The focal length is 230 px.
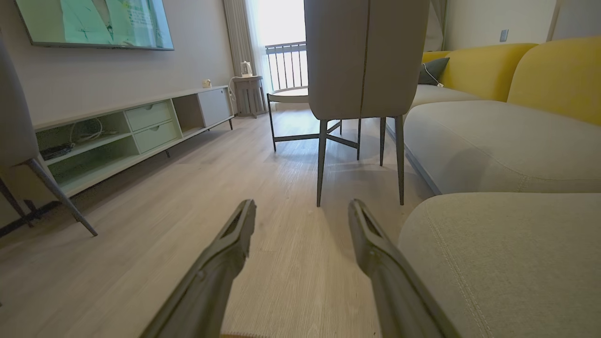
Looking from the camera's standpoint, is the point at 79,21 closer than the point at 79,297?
No

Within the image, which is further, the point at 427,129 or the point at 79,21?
the point at 79,21

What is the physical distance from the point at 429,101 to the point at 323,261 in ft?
4.151

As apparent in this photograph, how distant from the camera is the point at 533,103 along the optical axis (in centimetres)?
118.0

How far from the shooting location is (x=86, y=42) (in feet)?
4.914

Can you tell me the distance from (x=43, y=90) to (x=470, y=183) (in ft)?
7.199

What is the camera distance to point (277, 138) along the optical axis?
185.1 cm

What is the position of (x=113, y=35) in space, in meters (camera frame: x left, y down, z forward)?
(1.388, -0.980, 1.687)

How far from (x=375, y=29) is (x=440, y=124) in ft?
1.596

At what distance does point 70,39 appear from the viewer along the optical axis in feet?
4.620

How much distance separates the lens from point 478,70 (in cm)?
163.3

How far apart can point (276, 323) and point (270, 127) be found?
7.380 feet

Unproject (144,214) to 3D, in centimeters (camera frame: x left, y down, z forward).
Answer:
(82.1, 24.9, 122.0)

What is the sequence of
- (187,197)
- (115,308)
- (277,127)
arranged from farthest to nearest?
(277,127), (187,197), (115,308)

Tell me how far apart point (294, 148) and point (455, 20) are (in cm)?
274.4

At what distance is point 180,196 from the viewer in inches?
53.07

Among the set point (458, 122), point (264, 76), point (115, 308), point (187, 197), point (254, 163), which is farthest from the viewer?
point (264, 76)

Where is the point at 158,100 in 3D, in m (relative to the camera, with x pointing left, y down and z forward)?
(1.034, -0.487, 1.687)

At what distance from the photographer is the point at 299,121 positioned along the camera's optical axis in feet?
9.469

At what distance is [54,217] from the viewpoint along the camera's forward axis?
1.299m

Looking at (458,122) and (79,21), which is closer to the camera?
(458,122)

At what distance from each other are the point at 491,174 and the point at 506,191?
6.5cm

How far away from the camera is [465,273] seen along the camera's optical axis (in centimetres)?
31.3
